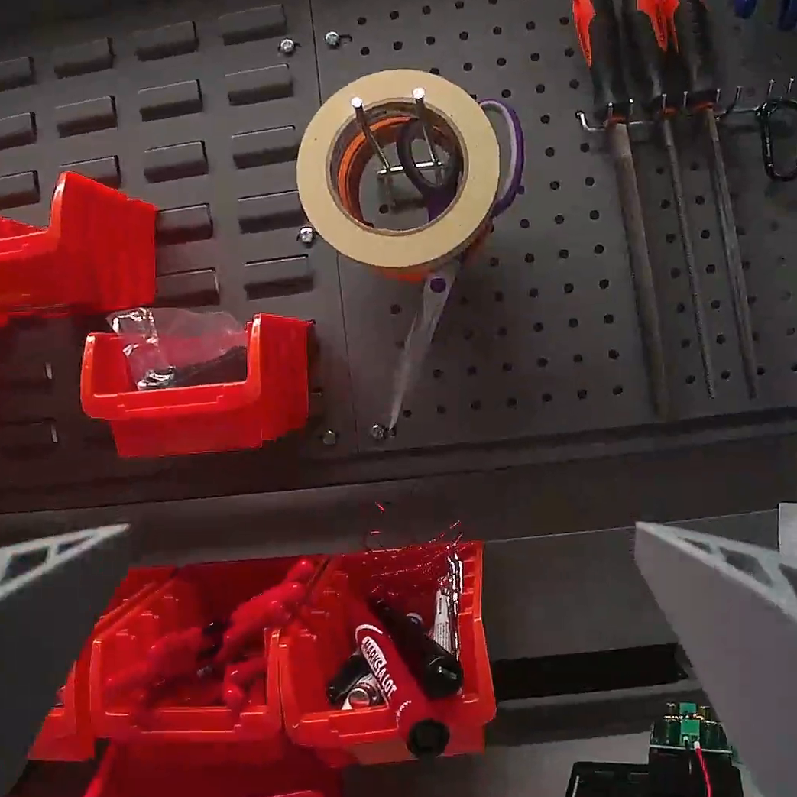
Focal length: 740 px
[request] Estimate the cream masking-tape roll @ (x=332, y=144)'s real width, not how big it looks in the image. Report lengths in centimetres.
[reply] About 11.6 cm.
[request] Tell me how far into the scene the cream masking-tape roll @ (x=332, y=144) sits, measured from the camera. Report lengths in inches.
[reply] About 16.7 in.
